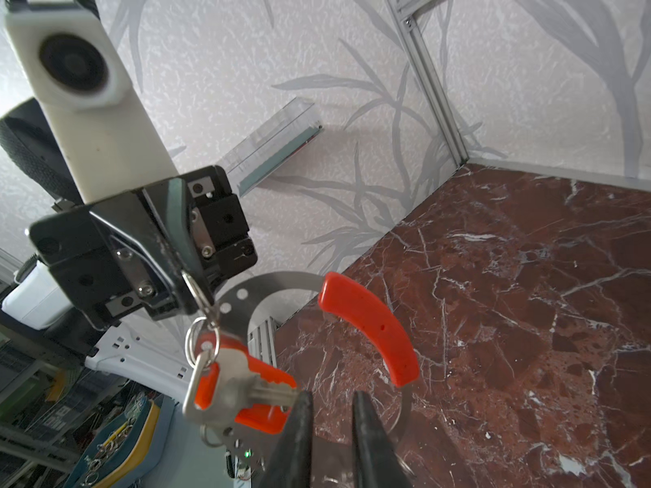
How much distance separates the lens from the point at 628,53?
1.234 feet

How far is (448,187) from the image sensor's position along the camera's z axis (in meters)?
0.73

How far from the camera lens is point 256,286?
0.416 ft

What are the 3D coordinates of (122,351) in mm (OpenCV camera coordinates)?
(-310, 153, 421)

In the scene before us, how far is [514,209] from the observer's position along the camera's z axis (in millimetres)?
549

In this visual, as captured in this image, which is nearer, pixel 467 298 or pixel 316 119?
pixel 467 298

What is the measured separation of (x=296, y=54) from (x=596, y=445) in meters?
0.78

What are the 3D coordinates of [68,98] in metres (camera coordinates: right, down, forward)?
(-0.116, -0.062, 0.126)

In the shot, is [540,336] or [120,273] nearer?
[120,273]

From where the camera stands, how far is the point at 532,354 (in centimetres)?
36.5

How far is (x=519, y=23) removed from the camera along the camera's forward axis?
46.4 centimetres

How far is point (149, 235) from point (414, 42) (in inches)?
30.29

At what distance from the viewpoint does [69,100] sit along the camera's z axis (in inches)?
4.99

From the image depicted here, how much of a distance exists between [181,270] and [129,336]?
1.420ft

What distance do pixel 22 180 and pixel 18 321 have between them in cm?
41.3

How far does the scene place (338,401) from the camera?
49.9 centimetres
